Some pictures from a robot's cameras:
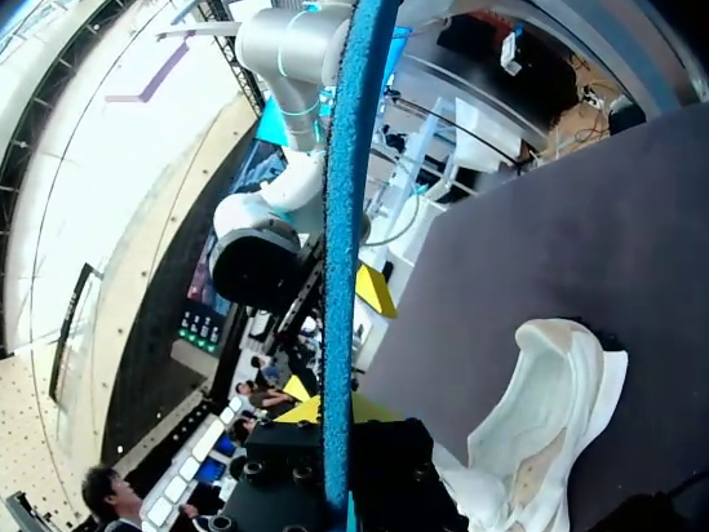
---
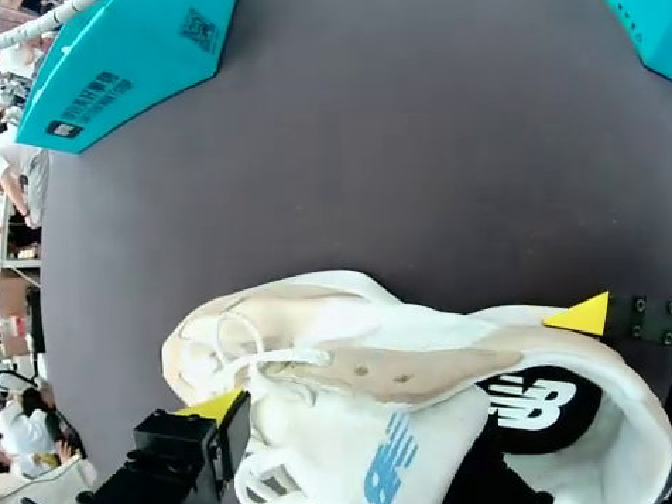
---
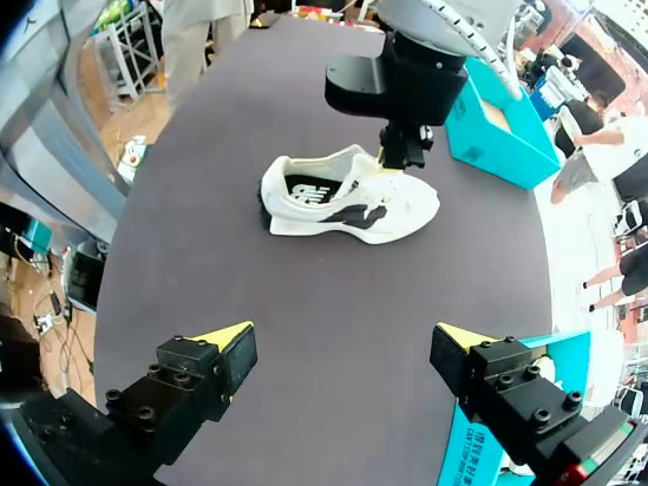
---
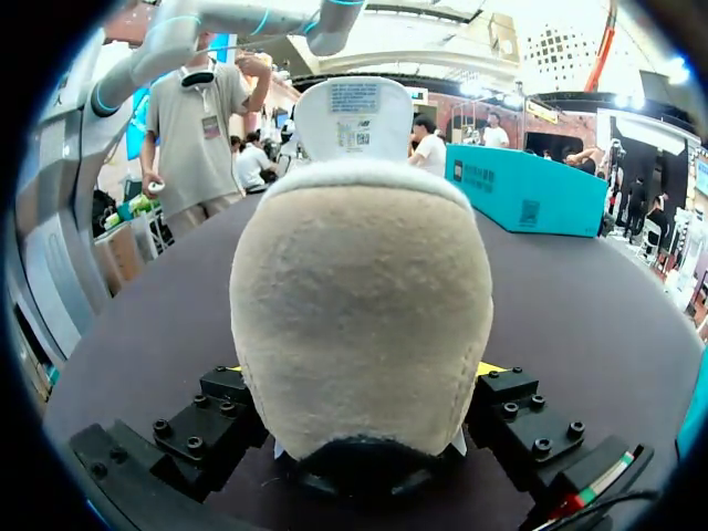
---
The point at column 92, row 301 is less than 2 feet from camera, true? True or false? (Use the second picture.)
true

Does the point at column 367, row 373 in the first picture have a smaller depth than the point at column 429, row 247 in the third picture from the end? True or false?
false

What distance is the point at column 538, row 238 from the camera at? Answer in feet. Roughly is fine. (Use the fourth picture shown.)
1

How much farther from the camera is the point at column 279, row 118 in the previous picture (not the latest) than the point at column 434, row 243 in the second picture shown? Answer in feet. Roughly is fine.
1

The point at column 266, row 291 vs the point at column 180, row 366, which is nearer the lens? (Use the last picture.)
point at column 266, row 291

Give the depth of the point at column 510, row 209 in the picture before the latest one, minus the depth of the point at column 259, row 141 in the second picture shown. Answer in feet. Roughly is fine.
1

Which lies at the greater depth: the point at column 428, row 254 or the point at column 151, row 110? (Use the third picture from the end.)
point at column 151, row 110

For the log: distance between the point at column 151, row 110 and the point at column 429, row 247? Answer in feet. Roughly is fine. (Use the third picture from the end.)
1

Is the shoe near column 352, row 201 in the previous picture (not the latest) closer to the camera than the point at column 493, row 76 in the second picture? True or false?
false

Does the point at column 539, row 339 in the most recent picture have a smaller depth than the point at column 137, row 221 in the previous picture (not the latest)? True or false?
true

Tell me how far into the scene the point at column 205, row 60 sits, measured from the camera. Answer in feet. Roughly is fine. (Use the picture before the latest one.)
3

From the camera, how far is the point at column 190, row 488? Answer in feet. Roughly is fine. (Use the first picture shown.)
13

